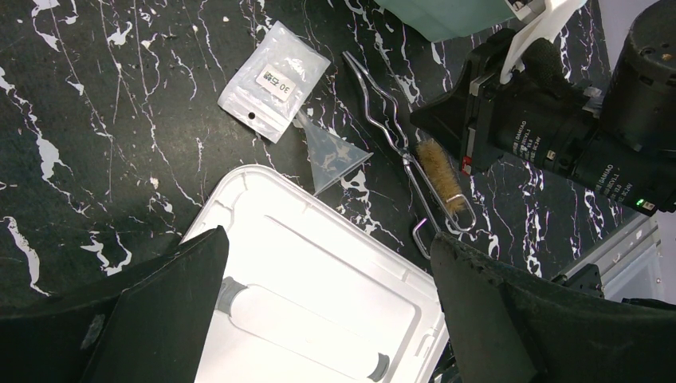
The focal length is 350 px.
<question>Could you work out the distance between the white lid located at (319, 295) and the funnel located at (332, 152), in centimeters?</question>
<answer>13.5 centimeters</answer>
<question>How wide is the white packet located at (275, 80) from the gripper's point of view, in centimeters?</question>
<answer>5.8 centimeters</answer>
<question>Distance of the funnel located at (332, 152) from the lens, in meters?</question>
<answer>0.324 meters</answer>
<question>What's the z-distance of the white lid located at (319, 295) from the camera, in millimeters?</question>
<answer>324 millimeters</answer>
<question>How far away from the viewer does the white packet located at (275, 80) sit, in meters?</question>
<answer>0.292 meters</answer>
